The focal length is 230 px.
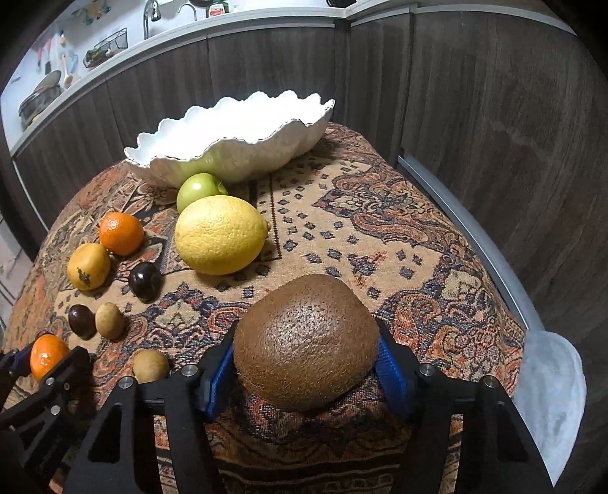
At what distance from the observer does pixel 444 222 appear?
0.632ft

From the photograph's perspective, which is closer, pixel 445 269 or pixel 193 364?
pixel 193 364

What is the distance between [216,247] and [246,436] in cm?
10.3

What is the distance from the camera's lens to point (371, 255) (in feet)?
0.544

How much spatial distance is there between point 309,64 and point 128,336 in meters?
0.811

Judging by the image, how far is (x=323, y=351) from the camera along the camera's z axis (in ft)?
0.247

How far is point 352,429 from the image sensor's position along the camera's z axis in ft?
0.298

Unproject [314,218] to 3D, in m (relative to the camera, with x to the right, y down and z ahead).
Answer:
(0.006, -0.036, 0.195)

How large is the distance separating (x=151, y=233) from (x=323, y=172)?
7.68 inches

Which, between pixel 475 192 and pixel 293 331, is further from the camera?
pixel 475 192

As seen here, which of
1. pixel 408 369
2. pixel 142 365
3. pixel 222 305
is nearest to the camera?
pixel 408 369

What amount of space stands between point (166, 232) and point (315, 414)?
0.198m

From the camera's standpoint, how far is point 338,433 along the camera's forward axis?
0.296 feet

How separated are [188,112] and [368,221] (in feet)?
1.215

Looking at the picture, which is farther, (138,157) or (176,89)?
(176,89)

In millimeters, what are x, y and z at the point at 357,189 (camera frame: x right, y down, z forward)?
(49, -72, 223)

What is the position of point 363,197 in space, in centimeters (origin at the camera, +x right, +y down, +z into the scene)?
(5.3, -6.0, 21.2)

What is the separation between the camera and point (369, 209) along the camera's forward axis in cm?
20.1

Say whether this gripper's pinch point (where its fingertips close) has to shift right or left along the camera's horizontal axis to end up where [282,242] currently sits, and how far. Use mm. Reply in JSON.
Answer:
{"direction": "left", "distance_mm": 20}

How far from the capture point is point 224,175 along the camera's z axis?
0.196 metres

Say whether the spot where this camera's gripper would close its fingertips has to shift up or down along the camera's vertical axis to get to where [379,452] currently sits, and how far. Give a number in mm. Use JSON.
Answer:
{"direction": "down", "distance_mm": 55}

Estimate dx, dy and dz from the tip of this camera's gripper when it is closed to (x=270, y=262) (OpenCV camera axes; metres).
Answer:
(-0.028, -0.036, 0.036)

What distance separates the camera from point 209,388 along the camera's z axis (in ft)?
0.218

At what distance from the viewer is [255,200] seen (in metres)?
0.219

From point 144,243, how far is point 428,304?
24.7 centimetres

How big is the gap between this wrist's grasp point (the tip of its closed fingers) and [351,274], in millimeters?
48

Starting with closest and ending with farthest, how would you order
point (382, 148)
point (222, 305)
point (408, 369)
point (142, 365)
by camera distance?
point (408, 369) < point (142, 365) < point (222, 305) < point (382, 148)
